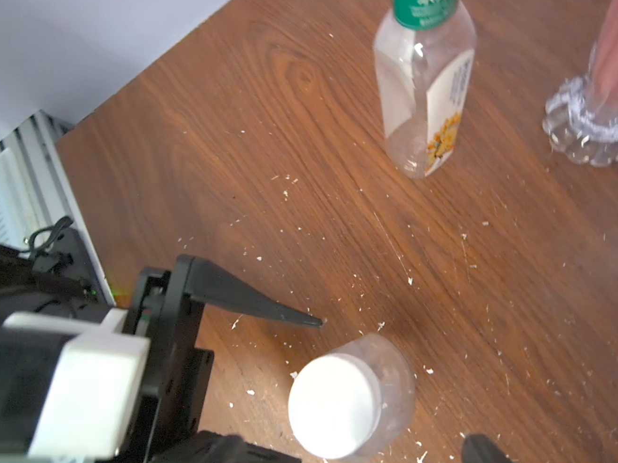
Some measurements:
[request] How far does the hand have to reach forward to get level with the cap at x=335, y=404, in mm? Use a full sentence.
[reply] Counting only the direction the gripper points, the cap at x=335, y=404 is ahead of the jaw tips by 38 mm.
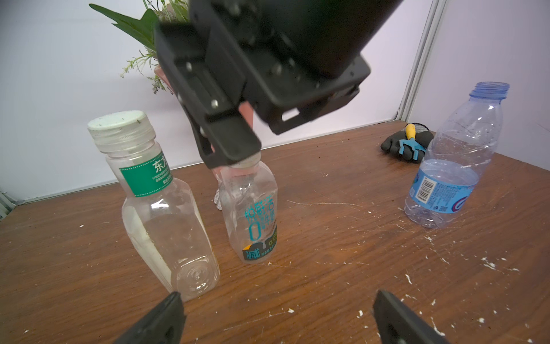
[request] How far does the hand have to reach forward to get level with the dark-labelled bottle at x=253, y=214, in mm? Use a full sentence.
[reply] Counting only the direction the gripper points, the dark-labelled bottle at x=253, y=214 is ahead of the jaw tips by 132 mm.
